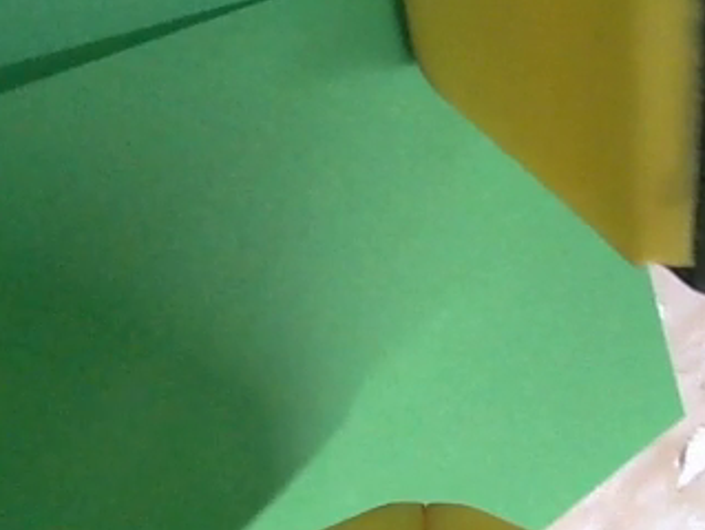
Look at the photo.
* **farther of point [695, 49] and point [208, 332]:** point [208, 332]
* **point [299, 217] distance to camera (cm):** 9.7
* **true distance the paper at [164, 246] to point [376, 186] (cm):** 2.6
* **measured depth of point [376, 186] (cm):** 10.1
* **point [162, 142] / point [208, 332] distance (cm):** 2.2
